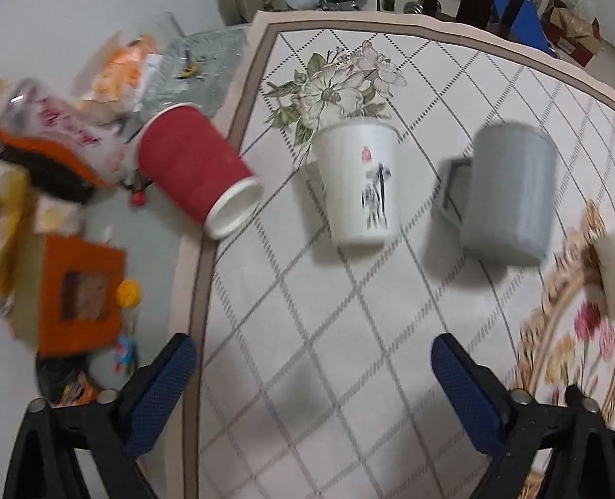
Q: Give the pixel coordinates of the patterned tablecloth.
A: <310, 355>
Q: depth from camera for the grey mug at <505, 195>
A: 16.7 cm
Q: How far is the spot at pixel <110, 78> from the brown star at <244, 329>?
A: no brown star in view
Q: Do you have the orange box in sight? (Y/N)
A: Y
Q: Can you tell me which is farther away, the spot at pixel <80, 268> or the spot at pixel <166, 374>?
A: the spot at pixel <80, 268>
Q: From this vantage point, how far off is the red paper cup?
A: 21.9 cm
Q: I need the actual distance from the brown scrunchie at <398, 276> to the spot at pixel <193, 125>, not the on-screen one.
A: no brown scrunchie in this image
